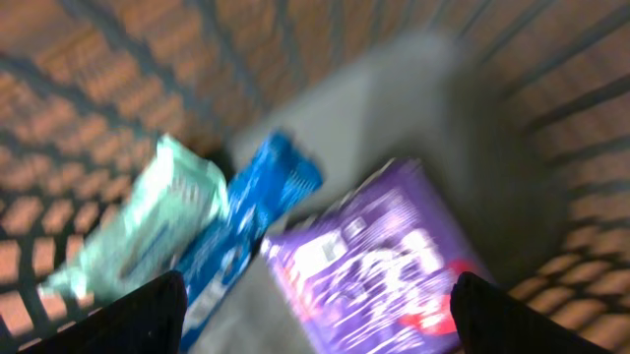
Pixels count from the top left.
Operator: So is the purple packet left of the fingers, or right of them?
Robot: I'd say right.
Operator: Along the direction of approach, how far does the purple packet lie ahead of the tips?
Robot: Close to 0.095 m.
